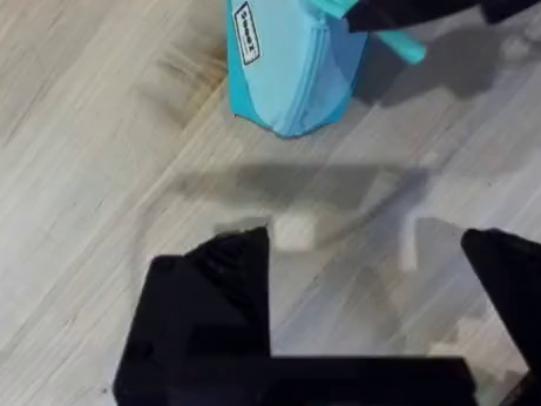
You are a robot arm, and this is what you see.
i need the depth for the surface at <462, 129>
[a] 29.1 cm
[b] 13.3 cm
[a] 29.1 cm
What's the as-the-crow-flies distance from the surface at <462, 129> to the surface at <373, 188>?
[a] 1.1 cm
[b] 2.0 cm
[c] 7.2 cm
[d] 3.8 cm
[c] 7.2 cm
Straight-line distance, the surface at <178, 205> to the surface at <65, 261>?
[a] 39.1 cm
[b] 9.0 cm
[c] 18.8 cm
[b] 9.0 cm
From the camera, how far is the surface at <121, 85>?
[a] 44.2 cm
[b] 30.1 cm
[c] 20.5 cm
[b] 30.1 cm
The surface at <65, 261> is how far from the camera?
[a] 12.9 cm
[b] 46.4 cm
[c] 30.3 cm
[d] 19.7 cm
[c] 30.3 cm
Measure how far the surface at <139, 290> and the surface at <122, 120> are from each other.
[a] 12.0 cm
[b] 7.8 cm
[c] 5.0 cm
[a] 12.0 cm
